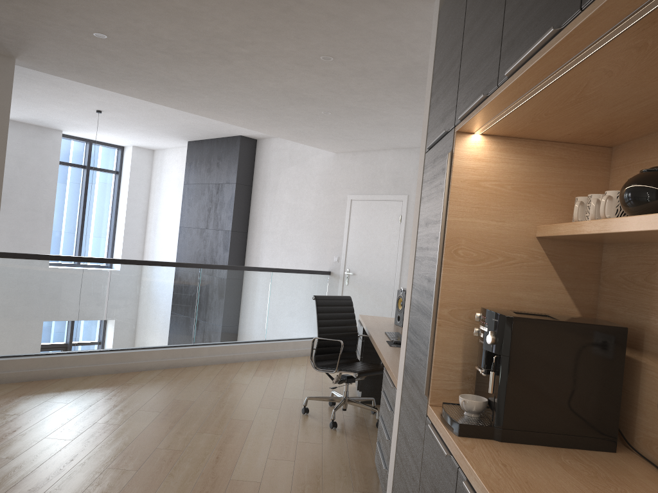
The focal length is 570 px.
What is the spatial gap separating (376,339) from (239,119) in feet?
10.2

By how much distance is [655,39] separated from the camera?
1.14 meters

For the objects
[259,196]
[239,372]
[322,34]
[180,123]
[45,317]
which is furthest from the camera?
[259,196]

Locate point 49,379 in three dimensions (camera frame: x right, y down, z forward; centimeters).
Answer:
(-247, 118, 504)

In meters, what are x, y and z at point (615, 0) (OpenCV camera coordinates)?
(0.50, -0.43, 1.00)

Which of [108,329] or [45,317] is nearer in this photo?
[45,317]

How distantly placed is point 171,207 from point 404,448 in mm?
8873

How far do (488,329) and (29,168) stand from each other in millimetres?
9703

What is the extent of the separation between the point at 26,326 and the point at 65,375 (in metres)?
0.56

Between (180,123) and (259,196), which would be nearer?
(180,123)

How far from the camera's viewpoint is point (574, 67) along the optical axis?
134cm

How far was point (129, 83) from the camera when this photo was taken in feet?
16.8

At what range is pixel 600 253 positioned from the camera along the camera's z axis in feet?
6.98

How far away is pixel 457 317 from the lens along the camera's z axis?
212cm

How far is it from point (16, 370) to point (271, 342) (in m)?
2.84

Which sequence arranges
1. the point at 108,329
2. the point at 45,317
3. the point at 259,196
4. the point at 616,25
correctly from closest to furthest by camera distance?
the point at 616,25 < the point at 45,317 < the point at 108,329 < the point at 259,196

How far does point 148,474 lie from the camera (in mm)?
3281

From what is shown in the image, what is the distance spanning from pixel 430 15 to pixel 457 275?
5.41ft

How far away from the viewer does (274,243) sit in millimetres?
8477

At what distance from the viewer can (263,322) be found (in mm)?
6890

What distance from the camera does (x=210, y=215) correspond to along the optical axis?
30.0 feet

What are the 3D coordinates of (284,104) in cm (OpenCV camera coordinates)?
(-41, -133, 534)

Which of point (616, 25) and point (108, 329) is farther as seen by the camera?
point (108, 329)
